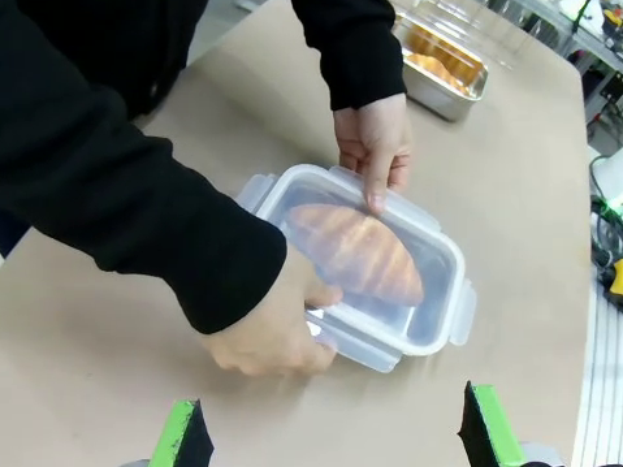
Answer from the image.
Seen from the camera, the lidded container located at 435,338 lies at a depth of 38.1 centimeters.
Of the point at 22,190 and the croissant located at 357,250, the camera is closer to the point at 22,190.
Along the camera's viewing axis, the point at 187,310 is 29.0 centimeters out.
From the lens, the point at 390,337 is about 36.9 centimeters away.
The range from the camera to the point at 104,285 is 38.4 centimeters.
